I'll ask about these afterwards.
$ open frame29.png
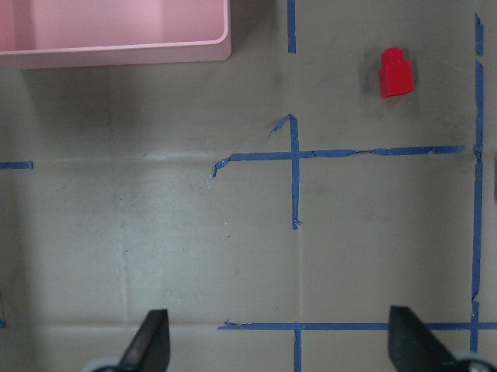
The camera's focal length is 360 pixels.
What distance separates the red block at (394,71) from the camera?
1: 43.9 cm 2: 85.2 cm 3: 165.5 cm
1
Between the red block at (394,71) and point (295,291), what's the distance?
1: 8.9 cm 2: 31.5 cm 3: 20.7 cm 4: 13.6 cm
2
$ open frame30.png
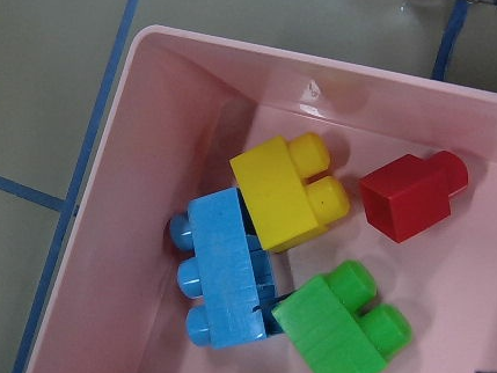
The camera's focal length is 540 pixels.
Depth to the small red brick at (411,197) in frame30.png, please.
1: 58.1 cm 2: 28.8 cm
2
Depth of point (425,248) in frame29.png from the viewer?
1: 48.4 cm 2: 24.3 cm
1
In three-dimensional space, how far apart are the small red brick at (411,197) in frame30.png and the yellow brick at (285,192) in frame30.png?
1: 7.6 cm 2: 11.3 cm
1
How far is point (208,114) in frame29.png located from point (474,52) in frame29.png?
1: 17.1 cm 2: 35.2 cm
2
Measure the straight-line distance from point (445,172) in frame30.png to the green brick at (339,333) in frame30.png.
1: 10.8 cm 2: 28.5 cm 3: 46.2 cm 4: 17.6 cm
1
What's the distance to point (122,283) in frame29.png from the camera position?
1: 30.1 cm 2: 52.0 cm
2
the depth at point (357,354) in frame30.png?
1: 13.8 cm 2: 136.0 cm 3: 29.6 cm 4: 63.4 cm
3
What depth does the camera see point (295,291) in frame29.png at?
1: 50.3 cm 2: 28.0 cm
1
